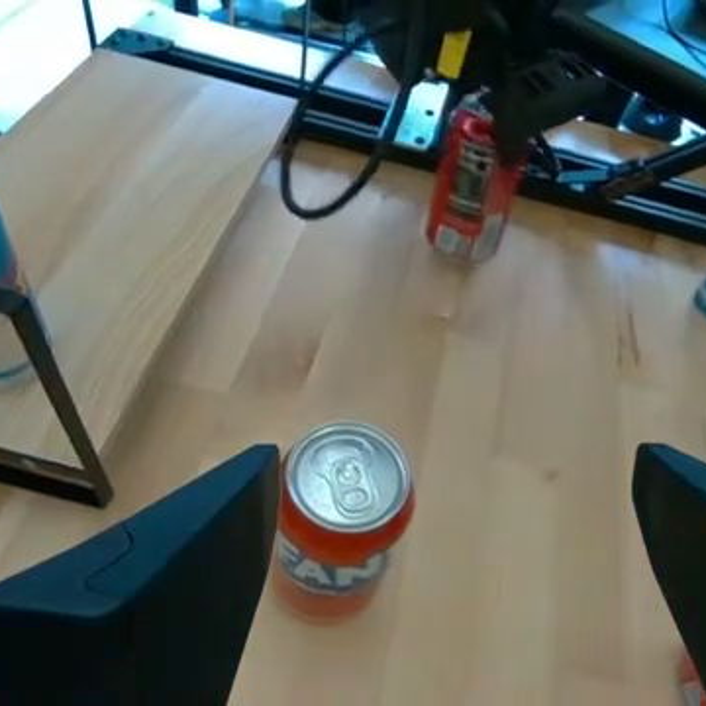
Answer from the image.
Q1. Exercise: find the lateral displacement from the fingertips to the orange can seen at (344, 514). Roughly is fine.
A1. left: 31 millimetres

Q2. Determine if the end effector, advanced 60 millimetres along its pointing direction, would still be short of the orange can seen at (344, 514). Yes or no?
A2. yes

